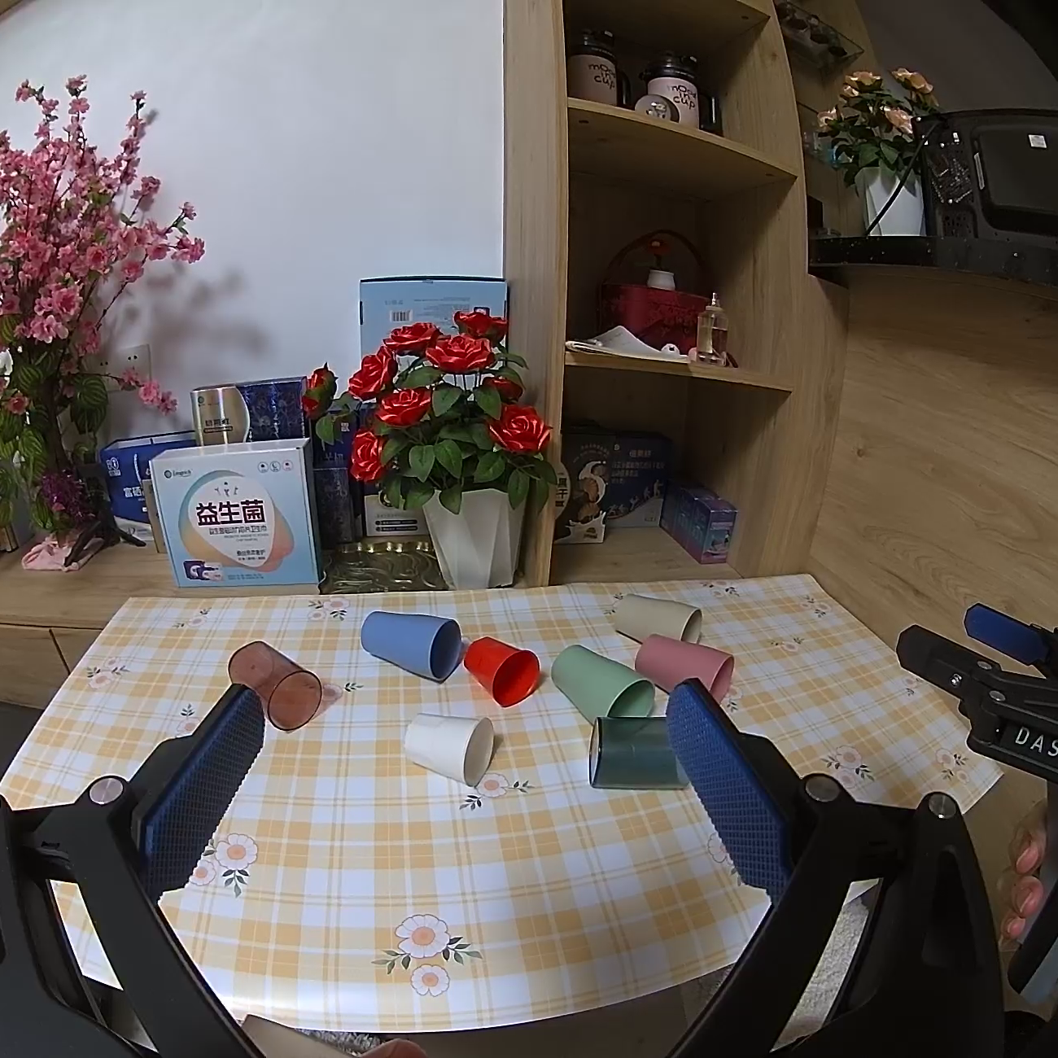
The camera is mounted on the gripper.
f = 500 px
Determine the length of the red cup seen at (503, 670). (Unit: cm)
8.7
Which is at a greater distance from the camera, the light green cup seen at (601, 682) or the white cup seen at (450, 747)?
light green cup
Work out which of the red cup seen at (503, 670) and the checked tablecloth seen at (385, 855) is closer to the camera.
checked tablecloth
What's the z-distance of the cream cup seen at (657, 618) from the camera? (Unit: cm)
59.1
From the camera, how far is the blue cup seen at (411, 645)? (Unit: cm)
54.3
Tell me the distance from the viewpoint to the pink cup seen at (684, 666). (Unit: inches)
19.4
